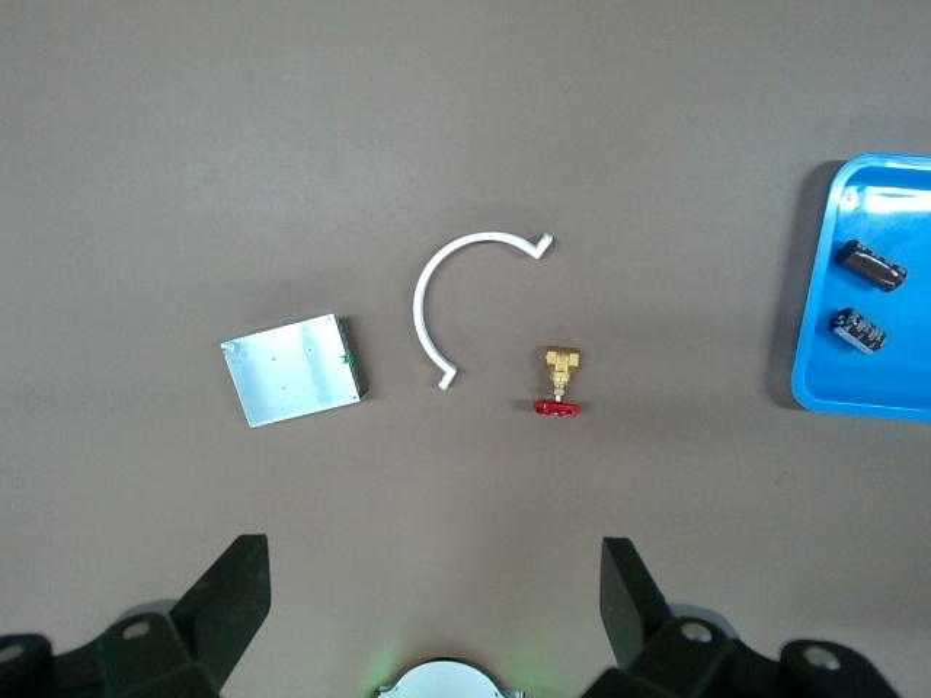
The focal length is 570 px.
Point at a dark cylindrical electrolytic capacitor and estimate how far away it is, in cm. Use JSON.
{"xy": [854, 255], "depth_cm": 56.2}
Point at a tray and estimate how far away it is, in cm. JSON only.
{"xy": [880, 192], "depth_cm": 57.2}
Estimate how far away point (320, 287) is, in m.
0.620
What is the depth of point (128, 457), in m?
0.672
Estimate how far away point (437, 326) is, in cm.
62.4
